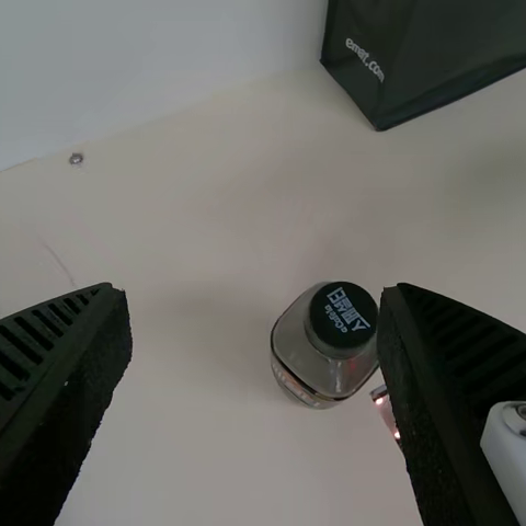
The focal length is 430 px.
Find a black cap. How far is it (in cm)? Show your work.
Location: (342, 309)
Edge pixels: (343, 282), (343, 357)
Size in pixels = 357 - 282 = 75 px
Real size ≈ 4.0 cm
Depth = focal length · real size / size in pixels = 430 · 4.0 / 75 = 22.9 cm
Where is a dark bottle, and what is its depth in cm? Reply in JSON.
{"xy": [322, 339], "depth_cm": 22.0}
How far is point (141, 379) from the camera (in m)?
0.366
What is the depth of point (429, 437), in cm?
7.7
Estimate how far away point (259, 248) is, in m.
0.421
